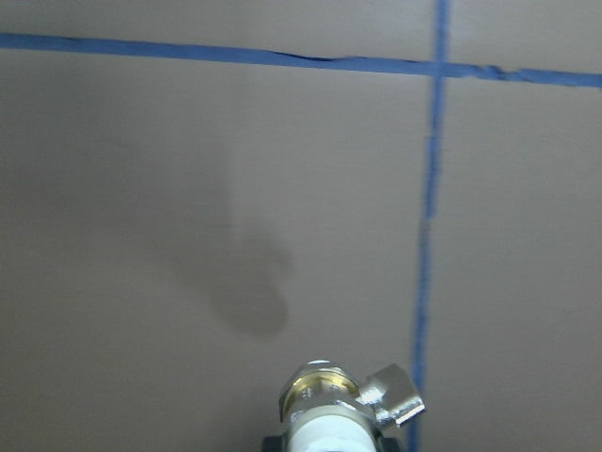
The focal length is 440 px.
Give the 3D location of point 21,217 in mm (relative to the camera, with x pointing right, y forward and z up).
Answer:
(-187, 292, 7)

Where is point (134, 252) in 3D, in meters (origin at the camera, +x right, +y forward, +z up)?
(-0.114, 0.298, -0.017)

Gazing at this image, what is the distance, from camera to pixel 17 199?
29.2 centimetres

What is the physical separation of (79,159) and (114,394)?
0.527 ft

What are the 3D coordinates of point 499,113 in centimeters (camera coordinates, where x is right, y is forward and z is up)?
(14.6, 32.1, 8.4)

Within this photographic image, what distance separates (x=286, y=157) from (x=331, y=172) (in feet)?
0.11

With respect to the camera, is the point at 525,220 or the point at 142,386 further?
the point at 525,220

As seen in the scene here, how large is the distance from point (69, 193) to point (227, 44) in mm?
148

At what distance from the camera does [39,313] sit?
29.3 cm

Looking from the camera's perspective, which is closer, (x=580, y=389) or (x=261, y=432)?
(x=261, y=432)

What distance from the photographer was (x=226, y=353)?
11.95 inches

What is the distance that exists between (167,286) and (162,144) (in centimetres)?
9.7

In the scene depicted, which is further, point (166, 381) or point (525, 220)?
point (525, 220)

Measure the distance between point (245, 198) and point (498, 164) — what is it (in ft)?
0.61

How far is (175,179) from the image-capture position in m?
0.30

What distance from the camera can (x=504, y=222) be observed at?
32.1cm

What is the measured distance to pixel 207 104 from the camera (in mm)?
303

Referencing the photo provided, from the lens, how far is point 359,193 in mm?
312

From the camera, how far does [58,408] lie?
29.4cm

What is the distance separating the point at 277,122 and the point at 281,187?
0.150ft

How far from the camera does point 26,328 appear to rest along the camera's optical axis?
0.29 m
